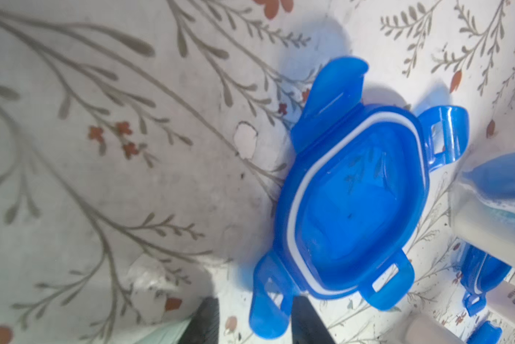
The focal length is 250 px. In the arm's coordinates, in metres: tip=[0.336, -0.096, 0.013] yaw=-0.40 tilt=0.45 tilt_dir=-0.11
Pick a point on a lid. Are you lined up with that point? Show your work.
Lid: at (485, 337)
Where the gripper would land: (257, 301)
Gap right in the picture ≈ 0.250 m
Gap up in the picture ≈ -0.155 m
Picture right, in the arm's axes = (cos(yaw), sin(yaw)) = (cos(-0.40), sin(-0.40)) = (0.921, -0.389)
Picture up, in the arm's axes = (-sin(yaw), cos(yaw)) = (0.389, 0.921)
Move = gap right × picture right + gap up × picture up = 0.250 × (0.921, -0.389) + (-0.155) × (0.389, 0.921) = (0.170, -0.240) m
Goal = tip + move = (0.336, -0.096) + (0.170, -0.240) = (0.506, -0.336) m
Distance to move = √(0.170² + (-0.240)²) = 0.294 m
Lined up (within 0.02 m)? 0.294 ≥ 0.02, so no
